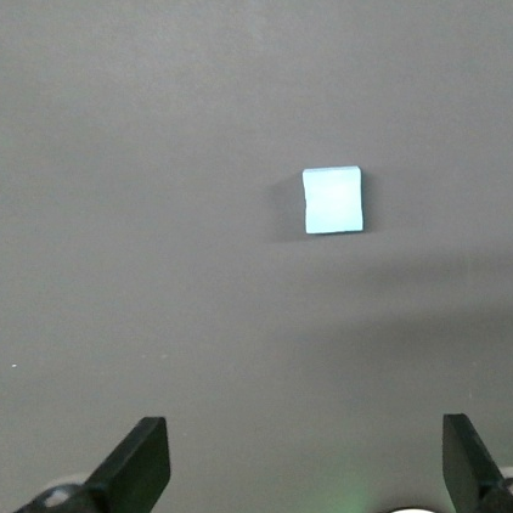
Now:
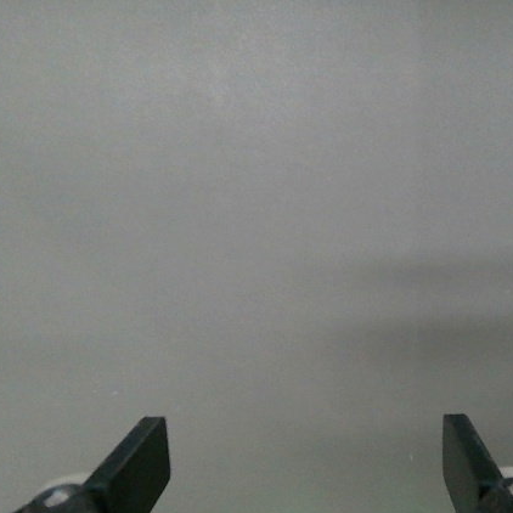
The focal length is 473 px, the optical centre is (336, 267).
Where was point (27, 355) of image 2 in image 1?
[68, 322]
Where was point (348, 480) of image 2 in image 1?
[406, 424]
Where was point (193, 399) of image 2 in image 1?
[245, 353]
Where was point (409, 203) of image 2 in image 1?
[456, 130]
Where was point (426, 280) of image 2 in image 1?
[477, 209]
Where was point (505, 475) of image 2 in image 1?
on the gripper
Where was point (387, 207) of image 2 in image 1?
[434, 135]
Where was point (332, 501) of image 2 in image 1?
[391, 447]
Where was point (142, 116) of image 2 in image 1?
[177, 56]
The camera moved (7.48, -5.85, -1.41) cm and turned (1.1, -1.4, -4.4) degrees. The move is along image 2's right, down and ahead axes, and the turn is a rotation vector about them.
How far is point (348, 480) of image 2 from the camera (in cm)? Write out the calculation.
Match in image 1: (406, 424)
Lens distortion: small
With the camera's turn undone = (406, 424) rotated by (-1.1, 1.4, 4.4) degrees = (406, 440)
Parallax in x = 406 - 348 = 58 px
Pixels from centre = 406 - 336 = 70 px
Depth = (focal length · move right - pixels from centre · move ahead) / parallax = (473 · 7.48 - 70 · (-1.41)) / 58 = (3538.04 - (-98.7)) / 58 = 3636.74 / 58 = 62.7 cm
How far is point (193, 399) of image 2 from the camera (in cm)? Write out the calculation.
Match in image 1: (245, 353)
Lens distortion: small
With the camera's turn undone = (245, 353) rotated by (-1.1, 1.4, 4.4) degrees = (250, 355)
Parallax in x = 250 - 193 = 57 px
Pixels from centre = 250 - 336 = -86 px
Depth = (focal length · move right - pixels from centre · move ahead) / parallax = (473 · 7.48 - (-86) · (-1.41)) / 57 = (3538.04 - 121.26) / 57 = 3416.78 / 57 = 59.9 cm
